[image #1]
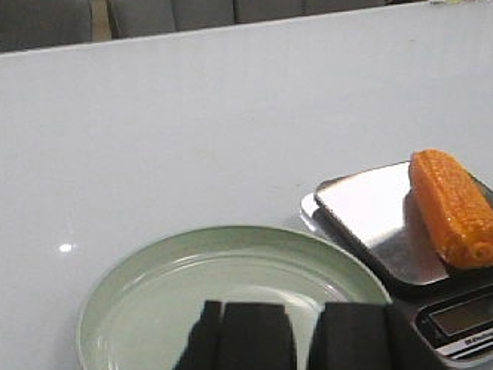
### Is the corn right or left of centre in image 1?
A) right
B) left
A) right

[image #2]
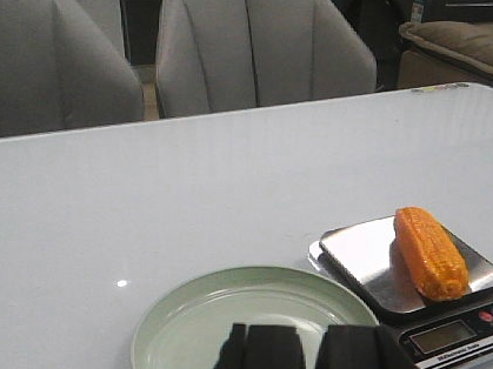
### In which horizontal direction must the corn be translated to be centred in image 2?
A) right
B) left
B) left

